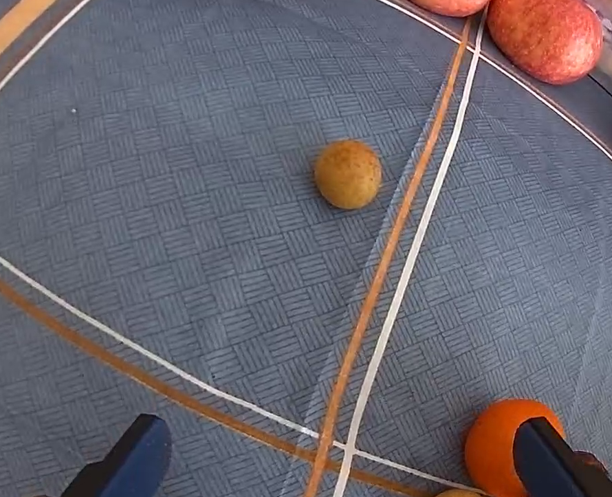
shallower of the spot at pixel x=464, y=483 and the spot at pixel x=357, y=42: The spot at pixel x=464, y=483
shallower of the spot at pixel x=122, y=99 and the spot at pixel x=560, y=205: The spot at pixel x=122, y=99
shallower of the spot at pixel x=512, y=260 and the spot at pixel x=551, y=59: The spot at pixel x=512, y=260
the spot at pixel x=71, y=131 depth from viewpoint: 0.146 meters
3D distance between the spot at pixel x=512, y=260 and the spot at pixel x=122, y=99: 0.180 meters
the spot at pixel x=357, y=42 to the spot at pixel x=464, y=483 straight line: 0.205 meters
